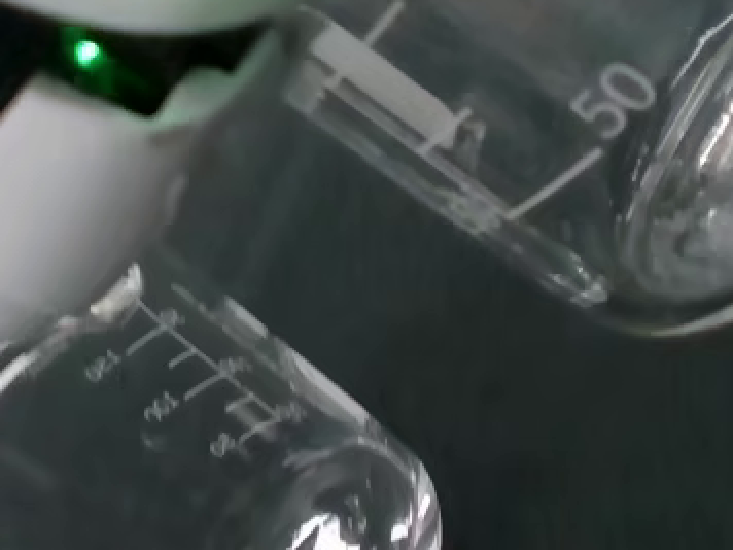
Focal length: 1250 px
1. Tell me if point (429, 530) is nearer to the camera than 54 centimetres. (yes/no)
yes
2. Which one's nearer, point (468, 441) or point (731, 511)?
point (731, 511)
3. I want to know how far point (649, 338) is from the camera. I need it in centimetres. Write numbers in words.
twenty-four centimetres
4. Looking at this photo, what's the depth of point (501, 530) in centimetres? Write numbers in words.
twenty-three centimetres
